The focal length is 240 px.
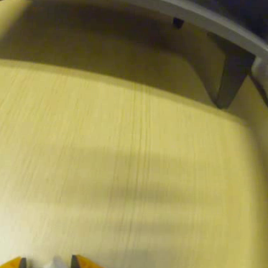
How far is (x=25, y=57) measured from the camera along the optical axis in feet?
0.74

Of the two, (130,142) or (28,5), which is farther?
(28,5)

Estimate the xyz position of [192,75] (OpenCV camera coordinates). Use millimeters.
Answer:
(80, -86, 295)

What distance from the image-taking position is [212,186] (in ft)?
0.66

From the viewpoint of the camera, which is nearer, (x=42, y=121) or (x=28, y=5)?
(x=42, y=121)

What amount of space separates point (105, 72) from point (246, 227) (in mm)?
223

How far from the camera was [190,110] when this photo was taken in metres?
0.25

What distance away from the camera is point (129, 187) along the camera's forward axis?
0.564ft

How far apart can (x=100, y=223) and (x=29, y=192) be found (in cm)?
5.6

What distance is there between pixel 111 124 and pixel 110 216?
0.293 ft

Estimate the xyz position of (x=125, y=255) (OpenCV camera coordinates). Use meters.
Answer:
(0.000, 0.093, 0.141)

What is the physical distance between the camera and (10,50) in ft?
0.74

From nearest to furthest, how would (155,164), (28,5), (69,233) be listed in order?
(69,233)
(155,164)
(28,5)

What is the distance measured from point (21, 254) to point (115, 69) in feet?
0.72

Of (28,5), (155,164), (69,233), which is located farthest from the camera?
(28,5)

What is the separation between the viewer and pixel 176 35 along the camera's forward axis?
36.4 cm

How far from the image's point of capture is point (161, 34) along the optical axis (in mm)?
349

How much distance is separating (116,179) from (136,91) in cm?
11.1

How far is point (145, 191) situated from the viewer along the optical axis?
17.5 centimetres

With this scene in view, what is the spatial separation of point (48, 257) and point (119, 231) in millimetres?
53

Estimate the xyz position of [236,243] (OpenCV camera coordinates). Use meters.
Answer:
(0.102, 0.101, 0.178)

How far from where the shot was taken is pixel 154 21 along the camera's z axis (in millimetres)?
376

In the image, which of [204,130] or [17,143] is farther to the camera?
[204,130]
